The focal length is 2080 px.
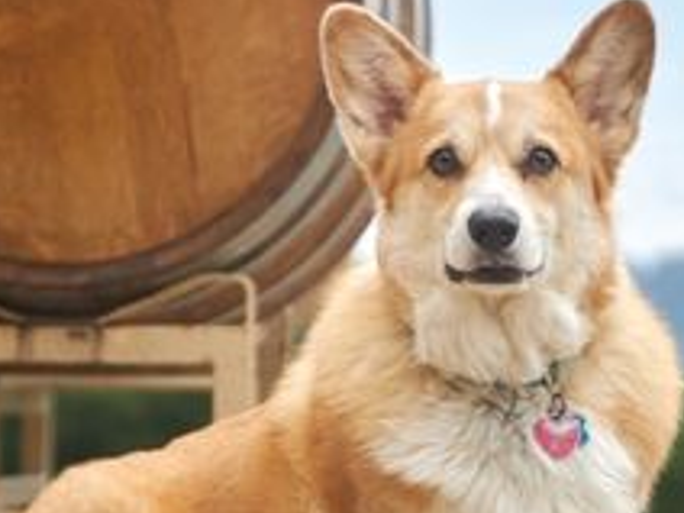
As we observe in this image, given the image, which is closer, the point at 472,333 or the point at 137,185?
the point at 472,333

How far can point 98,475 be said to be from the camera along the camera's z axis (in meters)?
3.73

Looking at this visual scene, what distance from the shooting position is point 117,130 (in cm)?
485

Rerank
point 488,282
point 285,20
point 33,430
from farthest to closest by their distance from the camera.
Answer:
point 33,430 > point 285,20 > point 488,282

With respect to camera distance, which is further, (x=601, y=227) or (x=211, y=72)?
(x=211, y=72)

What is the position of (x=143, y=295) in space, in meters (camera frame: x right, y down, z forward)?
(-0.46, 0.09, 4.91)

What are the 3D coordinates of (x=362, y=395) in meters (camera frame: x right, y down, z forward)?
(0.04, 0.23, 3.47)

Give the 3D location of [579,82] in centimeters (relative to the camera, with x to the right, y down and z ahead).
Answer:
(39, -29, 342)

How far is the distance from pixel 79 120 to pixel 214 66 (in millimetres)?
342

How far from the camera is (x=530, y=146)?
10.6 feet

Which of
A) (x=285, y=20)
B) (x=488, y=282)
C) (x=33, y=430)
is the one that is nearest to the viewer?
(x=488, y=282)

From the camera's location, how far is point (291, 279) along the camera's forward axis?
202 inches

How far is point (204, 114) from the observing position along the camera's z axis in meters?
4.81

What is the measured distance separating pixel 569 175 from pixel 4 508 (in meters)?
4.01

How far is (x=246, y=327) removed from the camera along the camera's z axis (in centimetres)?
478

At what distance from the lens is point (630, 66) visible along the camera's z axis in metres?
3.44

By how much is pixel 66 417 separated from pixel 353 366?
22133 mm

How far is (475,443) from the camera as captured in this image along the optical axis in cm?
335

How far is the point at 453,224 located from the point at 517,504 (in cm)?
46

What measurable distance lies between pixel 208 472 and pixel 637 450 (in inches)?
29.9

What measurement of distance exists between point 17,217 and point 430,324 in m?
1.77

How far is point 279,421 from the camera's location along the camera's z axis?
364 cm

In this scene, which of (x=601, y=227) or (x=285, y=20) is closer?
(x=601, y=227)
